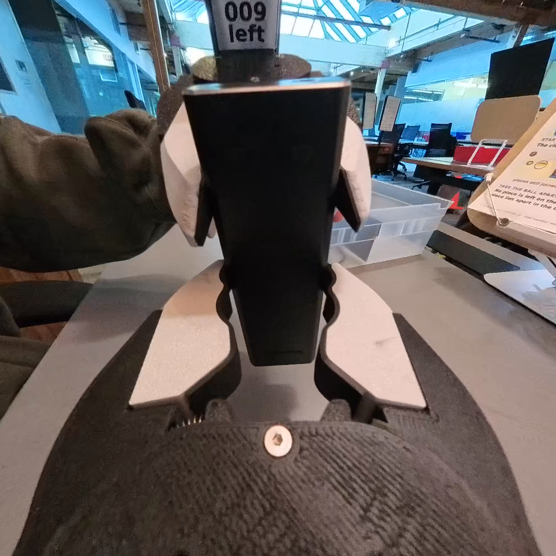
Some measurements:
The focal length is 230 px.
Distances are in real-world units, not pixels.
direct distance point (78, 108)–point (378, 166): 5.13 m
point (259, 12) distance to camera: 0.14 m
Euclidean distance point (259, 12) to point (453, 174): 2.42 m
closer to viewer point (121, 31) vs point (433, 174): point (433, 174)
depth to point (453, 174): 1.93 m
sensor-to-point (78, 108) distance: 4.03 m
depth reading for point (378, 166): 3.43 m
